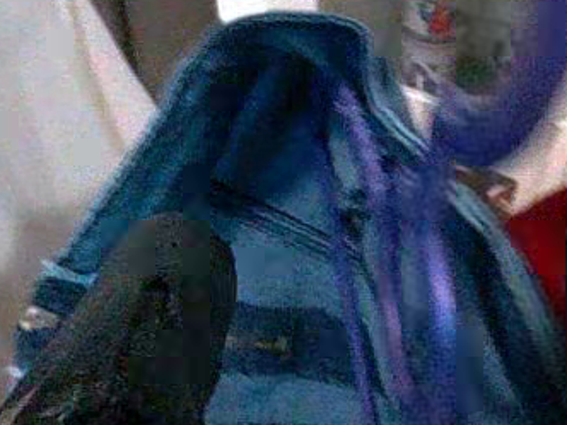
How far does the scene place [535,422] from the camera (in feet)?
0.320

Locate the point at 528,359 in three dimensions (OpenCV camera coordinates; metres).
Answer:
(0.037, 0.022, 0.101)

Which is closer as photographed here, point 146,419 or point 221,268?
point 146,419

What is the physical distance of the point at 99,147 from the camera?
404mm

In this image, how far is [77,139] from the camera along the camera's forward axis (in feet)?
1.261

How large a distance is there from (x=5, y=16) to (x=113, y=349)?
29.6 cm

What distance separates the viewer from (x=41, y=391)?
0.214ft

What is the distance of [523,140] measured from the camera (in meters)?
0.073

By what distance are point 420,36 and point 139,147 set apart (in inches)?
27.21

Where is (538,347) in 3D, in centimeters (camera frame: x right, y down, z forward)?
(3.8, 2.0, 10.1)

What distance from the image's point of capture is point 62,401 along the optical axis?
6.4 cm

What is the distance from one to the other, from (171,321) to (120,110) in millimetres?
357

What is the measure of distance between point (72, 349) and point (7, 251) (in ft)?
0.976

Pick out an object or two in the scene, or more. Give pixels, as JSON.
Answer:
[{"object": "purple hanger", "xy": [552, 7]}]

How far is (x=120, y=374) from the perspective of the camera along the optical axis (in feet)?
0.219

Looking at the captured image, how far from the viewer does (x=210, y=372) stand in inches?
3.42
